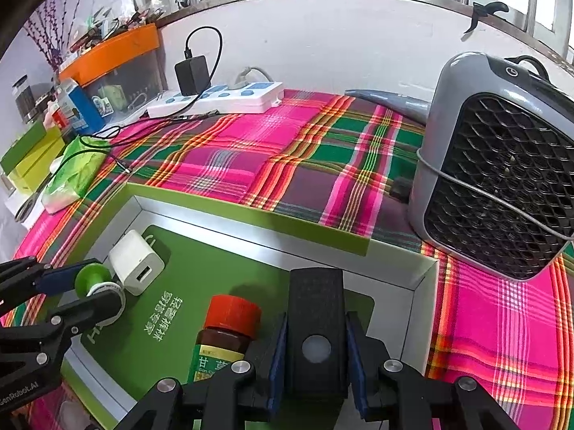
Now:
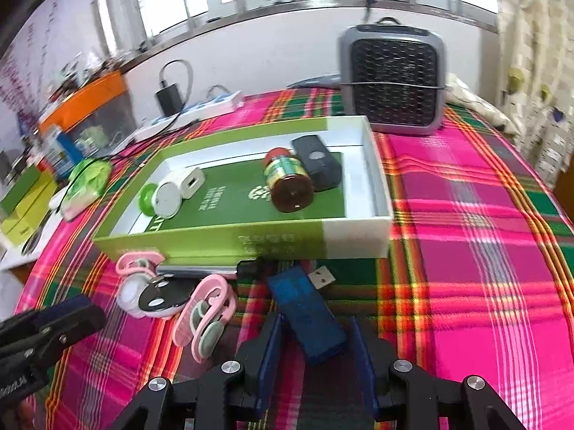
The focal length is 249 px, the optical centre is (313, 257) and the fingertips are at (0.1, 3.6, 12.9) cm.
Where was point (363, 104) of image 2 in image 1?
[444, 214]
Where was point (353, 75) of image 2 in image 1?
[449, 157]
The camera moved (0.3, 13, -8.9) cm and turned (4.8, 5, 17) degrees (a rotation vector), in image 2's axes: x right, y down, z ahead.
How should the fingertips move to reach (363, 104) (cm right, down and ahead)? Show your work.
In image 1: (444, 214)
Lens distortion: too large to triangulate
Depth ≈ 22.4 cm
Right of the camera ≈ 5.2 cm
Down from the camera ≈ -16.2 cm
From the fingertips = (right, down, depth) - fingertips = (5.2, -16.2, 22.4) - (0.1, 3.6, 12.9) = (5.1, -19.8, 9.5) cm
Is that point where the fingertips would close? no
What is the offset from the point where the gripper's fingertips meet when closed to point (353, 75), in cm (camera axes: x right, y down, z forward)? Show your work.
In image 1: (449, 157)
Lens distortion: too large to triangulate
Depth ≈ 20.3 cm
Right of the camera ≈ 4.1 cm
Down from the camera ≈ -18.7 cm
From the fingertips = (right, down, depth) - fingertips = (4.1, -18.7, 20.3) - (0.1, 3.6, 12.9) = (4.0, -22.3, 7.4) cm
Is that point where the fingertips would close? no
